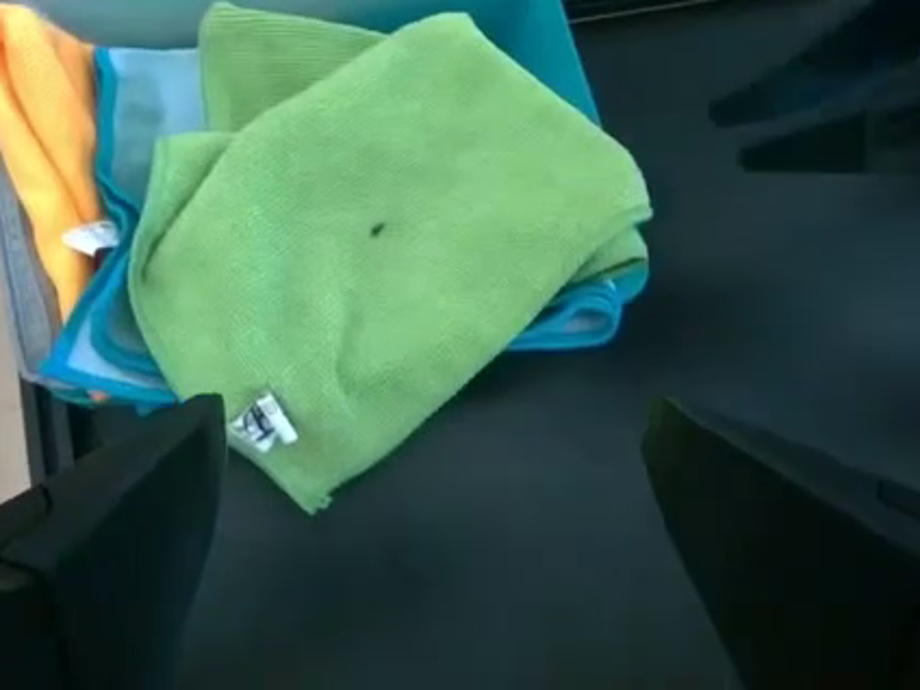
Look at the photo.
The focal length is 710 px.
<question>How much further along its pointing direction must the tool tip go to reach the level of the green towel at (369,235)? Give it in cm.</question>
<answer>Along the tool axis, the green towel at (369,235) sits beyond the tool tip by 18.0 cm.</answer>
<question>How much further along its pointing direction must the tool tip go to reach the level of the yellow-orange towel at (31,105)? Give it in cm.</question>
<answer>Along the tool axis, the yellow-orange towel at (31,105) sits beyond the tool tip by 19.0 cm.</answer>
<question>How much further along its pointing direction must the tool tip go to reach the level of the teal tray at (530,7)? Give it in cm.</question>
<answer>Along the tool axis, the teal tray at (530,7) sits beyond the tool tip by 28.1 cm.</answer>
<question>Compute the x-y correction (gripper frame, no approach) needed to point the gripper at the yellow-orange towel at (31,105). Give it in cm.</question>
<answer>The sideways and vertical offset from the gripper's axis to the yellow-orange towel at (31,105) is 14.7 cm left and 3.6 cm up.</answer>
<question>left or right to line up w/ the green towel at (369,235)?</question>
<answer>The green towel at (369,235) lies to the gripper's left.</answer>
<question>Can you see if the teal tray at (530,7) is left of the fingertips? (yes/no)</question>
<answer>No.</answer>
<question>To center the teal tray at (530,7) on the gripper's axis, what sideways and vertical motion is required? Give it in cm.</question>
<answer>The in-plane displacement from the gripper axis to the teal tray at (530,7) amounts to 6.6 cm right and 7.6 cm up.</answer>
